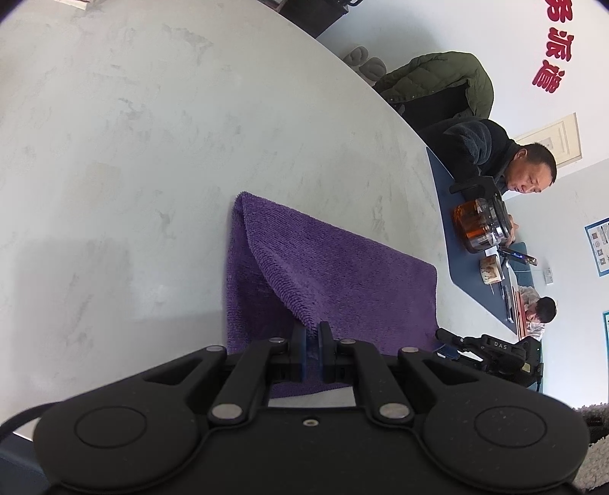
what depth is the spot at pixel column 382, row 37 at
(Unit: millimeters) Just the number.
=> 1439
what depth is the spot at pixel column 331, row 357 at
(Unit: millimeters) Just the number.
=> 104
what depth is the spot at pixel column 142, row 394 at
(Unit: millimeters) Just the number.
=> 60
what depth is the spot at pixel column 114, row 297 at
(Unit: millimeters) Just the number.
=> 150
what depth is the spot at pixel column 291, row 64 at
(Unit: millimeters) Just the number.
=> 362
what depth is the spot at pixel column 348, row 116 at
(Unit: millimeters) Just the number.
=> 422
